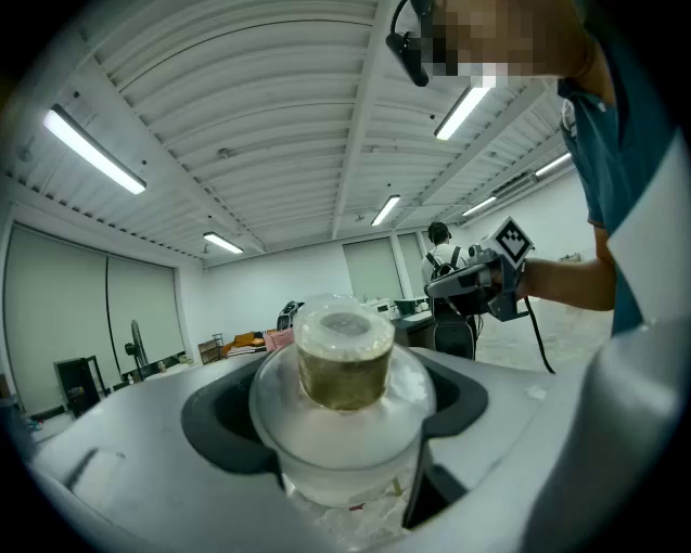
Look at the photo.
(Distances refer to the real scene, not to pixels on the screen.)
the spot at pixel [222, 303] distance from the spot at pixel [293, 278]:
2.16 m
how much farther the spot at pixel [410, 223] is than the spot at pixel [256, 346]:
1.53 m
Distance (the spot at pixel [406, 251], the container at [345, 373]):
5.58 m
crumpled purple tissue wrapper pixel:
no crumpled purple tissue wrapper in this image
